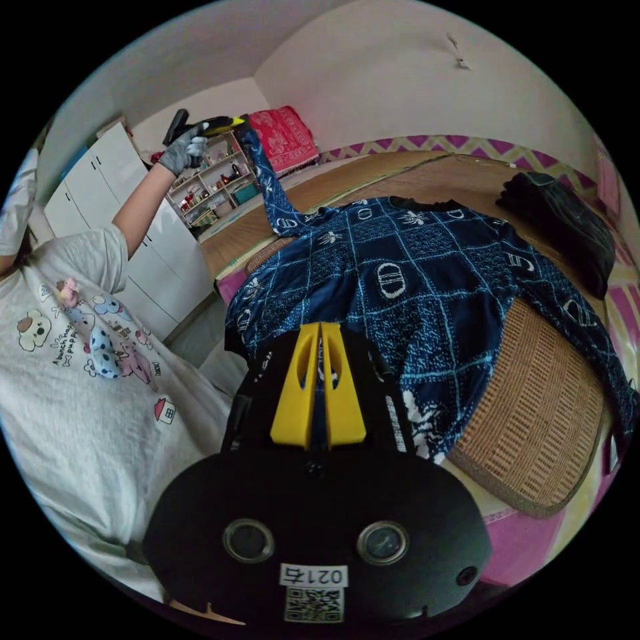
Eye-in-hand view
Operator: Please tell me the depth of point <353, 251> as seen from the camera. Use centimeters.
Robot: about 41.5 centimeters
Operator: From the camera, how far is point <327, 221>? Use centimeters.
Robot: about 58.4 centimeters
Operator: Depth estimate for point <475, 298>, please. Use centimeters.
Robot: about 23.3 centimeters
